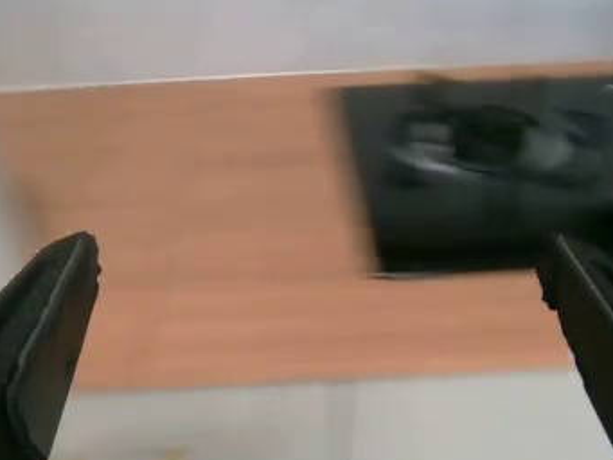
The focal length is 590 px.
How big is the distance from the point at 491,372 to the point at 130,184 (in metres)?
0.422

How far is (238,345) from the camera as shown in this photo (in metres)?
0.457

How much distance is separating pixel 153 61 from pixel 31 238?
0.441 meters

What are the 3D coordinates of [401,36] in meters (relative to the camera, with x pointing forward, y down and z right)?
(0.917, -0.292, 0.143)

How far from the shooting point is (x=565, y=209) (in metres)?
0.604

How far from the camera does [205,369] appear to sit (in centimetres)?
43.9

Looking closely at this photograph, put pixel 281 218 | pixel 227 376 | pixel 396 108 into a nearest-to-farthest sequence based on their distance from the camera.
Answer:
1. pixel 227 376
2. pixel 281 218
3. pixel 396 108

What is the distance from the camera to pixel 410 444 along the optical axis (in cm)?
57.7

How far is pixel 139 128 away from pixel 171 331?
1.241ft

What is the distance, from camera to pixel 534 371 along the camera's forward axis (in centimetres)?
51.2

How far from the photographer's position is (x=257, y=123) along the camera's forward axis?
0.774m

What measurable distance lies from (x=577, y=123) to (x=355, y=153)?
0.286 m

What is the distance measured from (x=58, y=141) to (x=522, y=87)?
0.631 m

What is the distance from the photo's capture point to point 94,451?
1.726ft

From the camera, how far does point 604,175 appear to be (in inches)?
25.71

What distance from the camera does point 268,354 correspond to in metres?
0.451

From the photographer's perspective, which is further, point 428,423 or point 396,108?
point 396,108

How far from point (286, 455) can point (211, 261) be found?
208 mm

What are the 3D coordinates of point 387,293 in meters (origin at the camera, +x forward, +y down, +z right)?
(0.503, 0.055, 0.068)

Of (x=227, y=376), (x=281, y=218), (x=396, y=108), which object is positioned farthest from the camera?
(x=396, y=108)

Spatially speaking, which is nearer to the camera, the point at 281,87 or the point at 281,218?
the point at 281,218

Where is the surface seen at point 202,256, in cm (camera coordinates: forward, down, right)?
(54.8, 2.5, -9.8)

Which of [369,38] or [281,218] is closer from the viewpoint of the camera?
[281,218]
